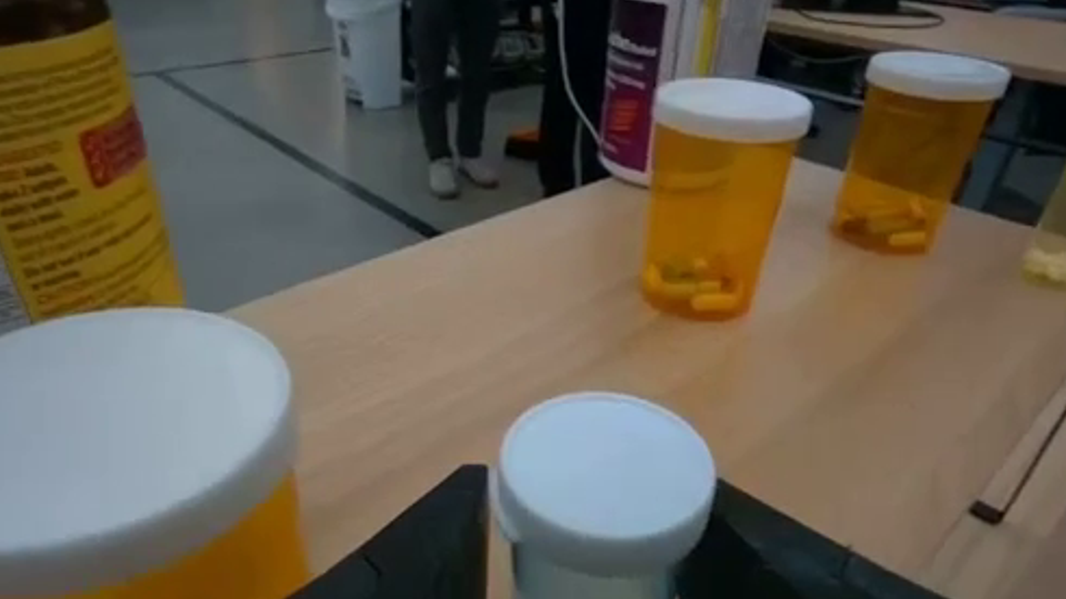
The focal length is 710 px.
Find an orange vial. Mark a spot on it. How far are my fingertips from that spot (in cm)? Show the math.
Where the fingertips would meet: pixel (585, 502), depth ≈ 11.0 cm
Orange vial: pixel (730, 122), depth ≈ 19.1 cm
Ahead = object depth − fingertip depth = 19.1 − 11.0 = 8.1 cm
Right of the fingertips ≈ 4.7 cm
Down from the fingertips ≈ -8.9 cm
Straight-line distance = √(ahead² + right² + down²) = √(8.1² + 4.7² + (-8.9)²) = 12.9 cm
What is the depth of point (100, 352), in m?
0.09
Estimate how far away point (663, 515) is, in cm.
8.2
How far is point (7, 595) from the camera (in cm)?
6.7
